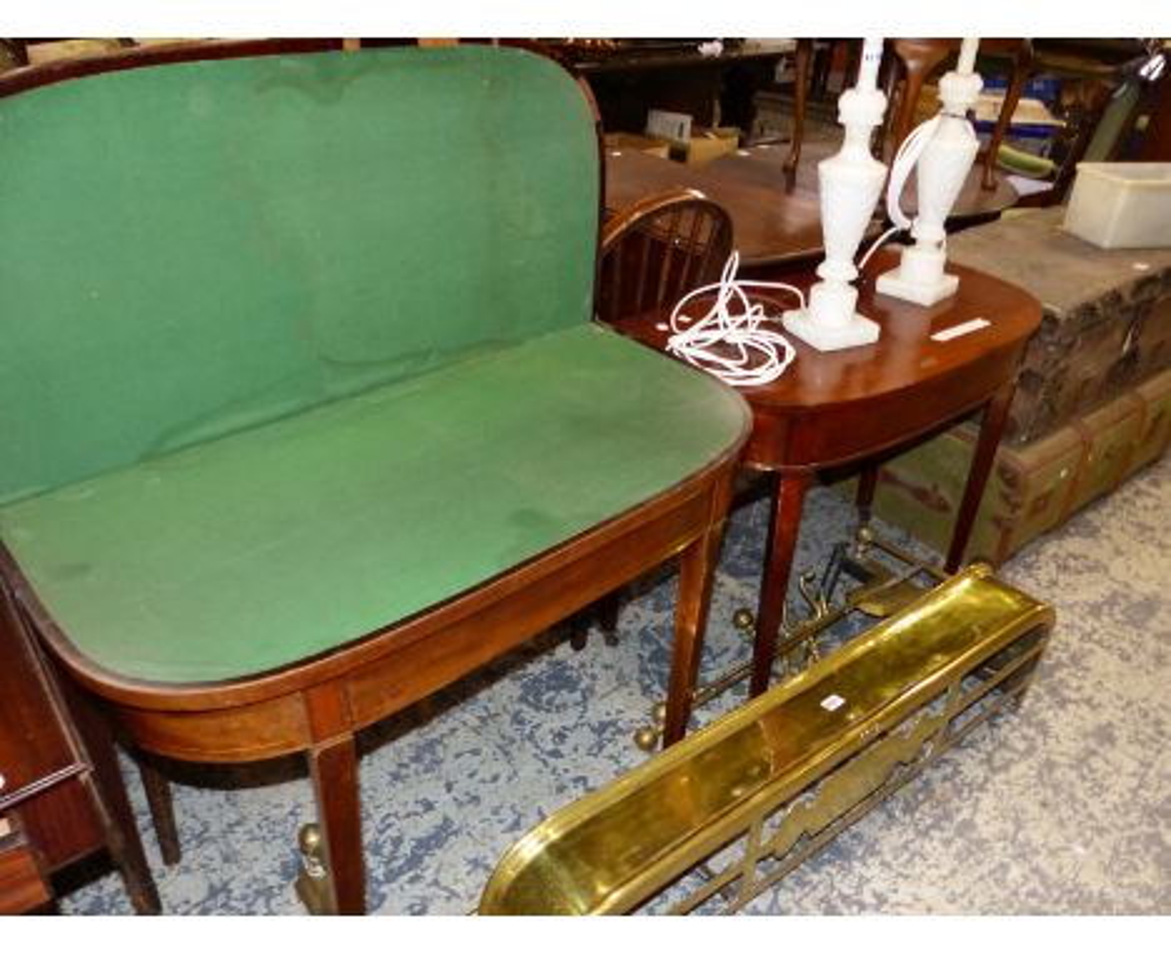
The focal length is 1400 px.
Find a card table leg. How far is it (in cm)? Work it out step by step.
Pixel: (341, 822)
Opposite edges: (331, 742), (351, 914)
Span in pixels = sqrt((351 - 331)^2 + (914 - 742)^2) = 173 px
Physical span: about 22.1 cm
Distance from the camera = focal length * physical span / span in pixels = 1400 * 22.1 / 173 = 178.8 cm
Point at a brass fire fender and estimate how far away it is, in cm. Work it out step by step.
Pixel: (784, 767)
Opposite edges: (484, 912), (1049, 611)
Span in pixels = sqrt((1049 - 484)^2 + (912 - 611)^2) = 640 px
Physical span: about 99.9 cm
Distance from the camera = focal length * physical span / span in pixels = 1400 * 99.9 / 640 = 218.5 cm
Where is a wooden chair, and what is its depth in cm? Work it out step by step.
Pixel: (656, 281)
Opposite edges: (581, 646), (676, 191)
Span in pixels = sqrt((676 - 581)^2 + (646 - 191)^2) = 465 px
Physical span: about 86.6 cm
Distance from the camera = focal length * physical span / span in pixels = 1400 * 86.6 / 465 = 260.7 cm
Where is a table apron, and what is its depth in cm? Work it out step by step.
Pixel: (411, 656)
Opposite edges: (151, 752), (711, 516)
Span in pixels = sqrt((711 - 151)^2 + (752 - 516)^2) = 608 px
Physical span: about 76.5 cm
Distance from the camera = focal length * physical span / span in pixels = 1400 * 76.5 / 608 = 176.2 cm
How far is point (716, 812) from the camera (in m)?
2.031
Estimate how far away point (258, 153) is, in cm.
187.7
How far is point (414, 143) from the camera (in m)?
2.024
